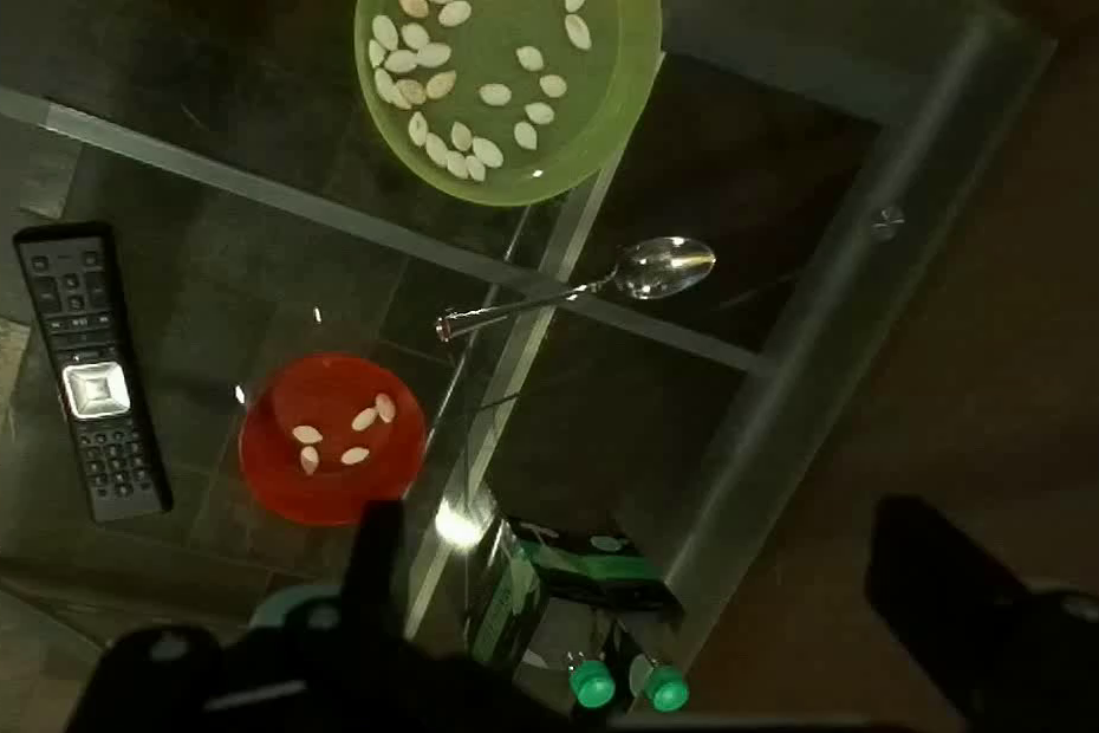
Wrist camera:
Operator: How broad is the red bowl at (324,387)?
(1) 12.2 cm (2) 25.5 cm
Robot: (1)
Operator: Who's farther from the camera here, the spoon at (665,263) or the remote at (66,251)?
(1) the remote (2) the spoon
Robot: (2)
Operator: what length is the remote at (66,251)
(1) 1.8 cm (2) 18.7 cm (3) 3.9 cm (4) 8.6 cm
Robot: (2)
